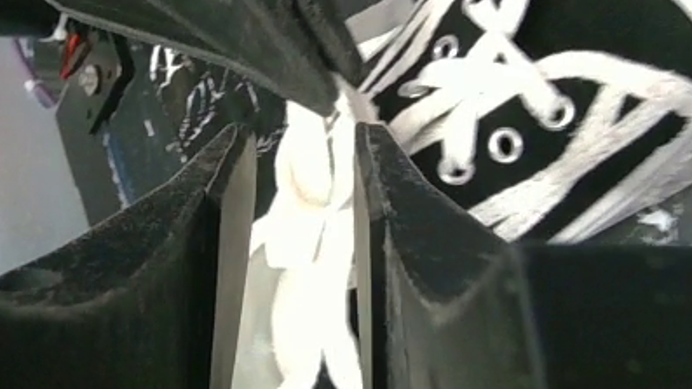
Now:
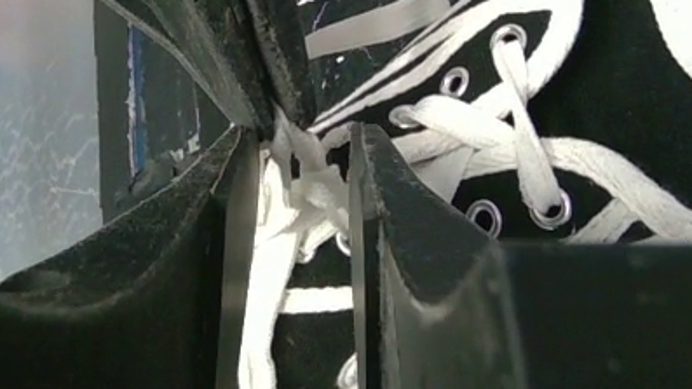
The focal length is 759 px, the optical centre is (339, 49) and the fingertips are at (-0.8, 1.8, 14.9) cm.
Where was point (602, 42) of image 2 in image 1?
out of view
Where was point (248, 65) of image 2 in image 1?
[305, 39]
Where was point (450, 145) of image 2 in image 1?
[458, 97]
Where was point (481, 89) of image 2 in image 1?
[470, 44]
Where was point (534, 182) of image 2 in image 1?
[536, 97]
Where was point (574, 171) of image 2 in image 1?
[566, 77]
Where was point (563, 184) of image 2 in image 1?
[560, 90]
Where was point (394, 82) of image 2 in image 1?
[391, 70]
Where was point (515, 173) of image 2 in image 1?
[520, 97]
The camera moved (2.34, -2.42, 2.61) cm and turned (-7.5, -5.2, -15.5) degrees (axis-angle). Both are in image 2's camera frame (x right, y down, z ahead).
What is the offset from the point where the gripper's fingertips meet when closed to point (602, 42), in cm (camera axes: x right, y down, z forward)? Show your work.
Same point in image 1: out of view, so can't triangulate
Depth by eye: about 15.9 cm
Right of the camera = (x - centre x) * depth / focal length = (602 - 339) * 15.9 / 759 = 5.5 cm
Down from the camera = (y - centre y) * depth / focal length = (42 - 49) * 15.9 / 759 = -0.1 cm
Offset = (right, down, depth) - fingertips = (5.5, -0.1, 15.9) - (-0.8, 1.8, 14.9) = (6.3, -1.9, 1.0) cm
Between the fingers? no
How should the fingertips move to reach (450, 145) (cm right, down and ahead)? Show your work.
Same point in image 1: (458, 97)
Lens distortion: small
With the camera's turn undone = (458, 97) rotated by (7.5, 5.2, 15.5) degrees = (525, 39)
Parallax in y = 39 - 145 = -106 px
Pixels from centre = 39 - 49 = -10 px
Depth = (focal length * move down - pixels from centre * move ahead) / parallax = (759 * (-2.42) - (-10) * 2.61) / (-106) = (-1836.78 - (-26.1)) / (-106) = -1810.68 / (-106) = 17.1 cm
Right of the camera = (x - centre x) * depth / focal length = (450 - 339) * 17.1 / 759 = 2.5 cm
Down from the camera = (y - centre y) * depth / focal length = (145 - 49) * 17.1 / 759 = 2.2 cm
Offset = (right, down, depth) - fingertips = (2.5, 2.2, 17.1) - (-0.8, 1.8, 14.9) = (3.3, 0.4, 2.2) cm
Between the fingers? no
